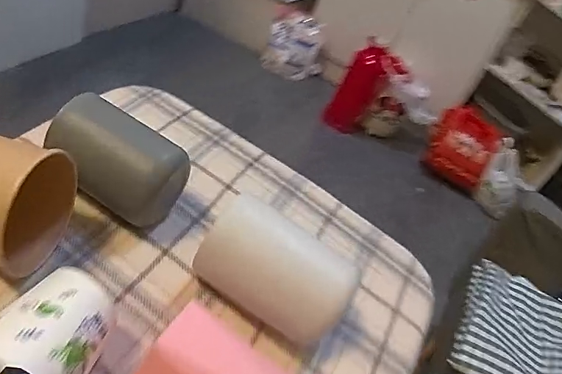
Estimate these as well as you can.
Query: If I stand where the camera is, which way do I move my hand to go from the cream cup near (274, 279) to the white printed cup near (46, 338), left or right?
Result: left
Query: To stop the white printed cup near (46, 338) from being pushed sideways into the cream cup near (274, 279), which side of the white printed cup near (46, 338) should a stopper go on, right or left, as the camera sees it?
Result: right
